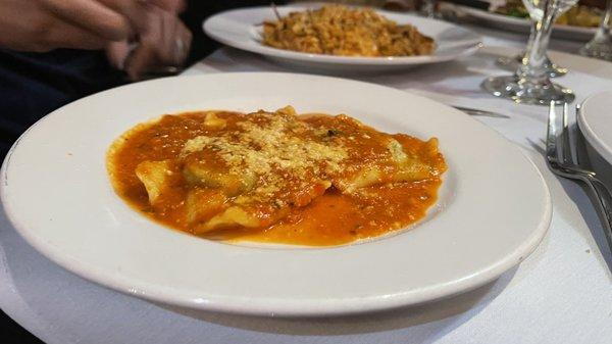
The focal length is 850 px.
Query: Quick one: depth of the white ceramic plate seen at column 251, row 41 (inches)? A rough figure will do.
Result: 28 inches
Query: Say the depth of the silver fork seen at column 573, row 168. Use inches. A rough figure will do.
Result: 21 inches
Query: Is the point at column 60, row 35 farther from the camera than the point at column 570, row 176, or is it the other way around?
Result: the point at column 60, row 35
Query: Say which is more distant from the camera: the point at column 215, row 218 or the point at column 24, row 99.
Result: the point at column 24, row 99
